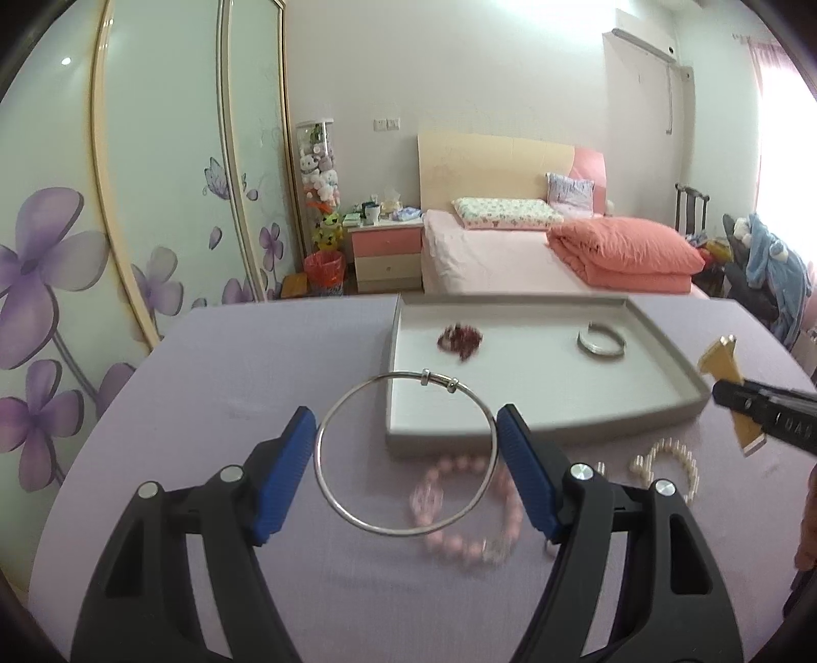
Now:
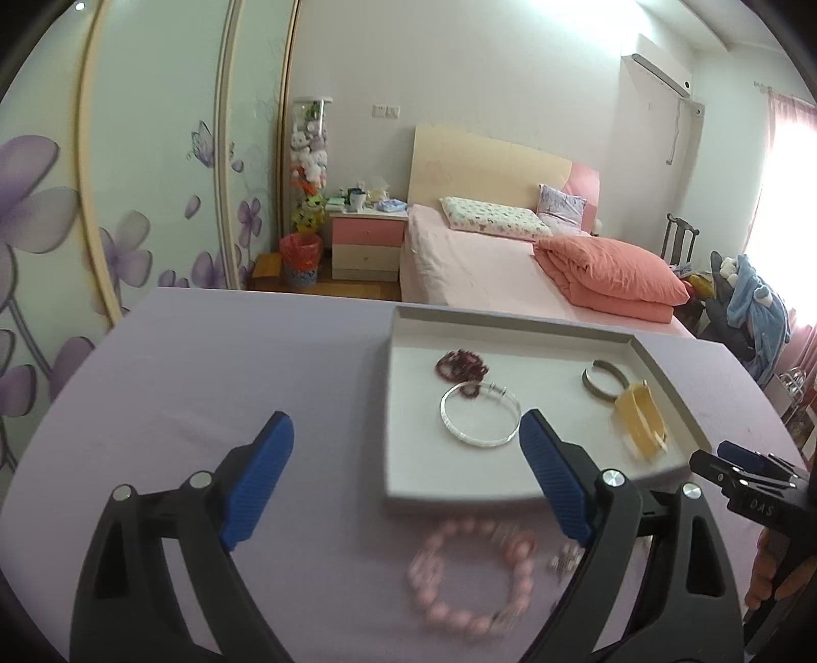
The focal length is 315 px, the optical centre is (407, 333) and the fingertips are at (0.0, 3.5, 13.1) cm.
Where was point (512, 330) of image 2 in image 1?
[507, 305]
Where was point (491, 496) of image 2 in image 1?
[483, 430]
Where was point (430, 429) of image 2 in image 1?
[431, 389]
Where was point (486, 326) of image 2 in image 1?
[483, 304]
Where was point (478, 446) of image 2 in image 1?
[472, 398]
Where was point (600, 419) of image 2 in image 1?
[595, 375]
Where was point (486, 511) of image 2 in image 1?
[478, 447]
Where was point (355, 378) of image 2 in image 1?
[367, 357]
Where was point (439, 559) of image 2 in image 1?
[436, 491]
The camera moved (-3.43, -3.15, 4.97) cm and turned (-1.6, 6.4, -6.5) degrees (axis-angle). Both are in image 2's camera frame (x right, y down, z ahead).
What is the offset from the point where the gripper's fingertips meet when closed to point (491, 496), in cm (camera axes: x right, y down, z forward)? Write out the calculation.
In image 1: (483, 430)
Lens distortion: too large to triangulate
Depth by eye ≈ 16.3 cm
Right of the camera ≈ 5.0 cm
Down from the camera ≈ 9.7 cm
From the fingertips = (right, down, depth) − fingertips = (5.0, 9.7, 16.3) − (0.0, 3.5, 13.1) = (5.0, 6.2, 3.2) cm
Would the fingertips close on that exact spot? no
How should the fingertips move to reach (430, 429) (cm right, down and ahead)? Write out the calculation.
In image 1: (431, 389)
Lens distortion: small
Without the rotation = (431, 389) rotated by (1.6, -6.4, 6.5) degrees = (390, 380)
Parallax in y = 380 − 429 = -49 px
Pixels from centre = 380 − 333 = 47 px
Depth = (focal length × move down − pixels from centre × move ahead) / parallax = (315 × (-3.15) − 47 × 4.97) / (-49) = (-992.25 − 233.59) / (-49) = -1225.84 / (-49) = 25.0 cm
Right of the camera ≈ 1.9 cm
Down from the camera ≈ 8.0 cm
From the fingertips = (right, down, depth) − fingertips = (1.9, 8.0, 25.0) − (0.0, 3.5, 13.1) = (1.9, 4.5, 11.9) cm
Would the fingertips close on that exact spot? no
